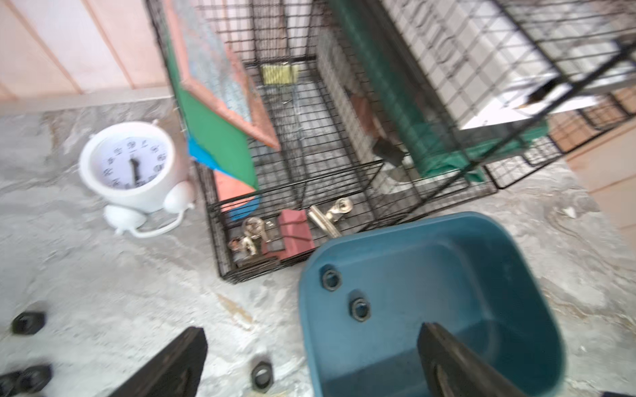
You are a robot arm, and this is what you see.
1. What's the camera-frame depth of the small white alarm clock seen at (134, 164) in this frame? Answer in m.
0.233 m
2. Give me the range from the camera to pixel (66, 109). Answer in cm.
27.5 cm
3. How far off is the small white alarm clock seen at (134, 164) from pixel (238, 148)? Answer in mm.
115 mm
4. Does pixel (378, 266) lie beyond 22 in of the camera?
Nope
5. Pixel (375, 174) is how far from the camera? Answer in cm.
25.5 cm
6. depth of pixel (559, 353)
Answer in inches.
8.1 in
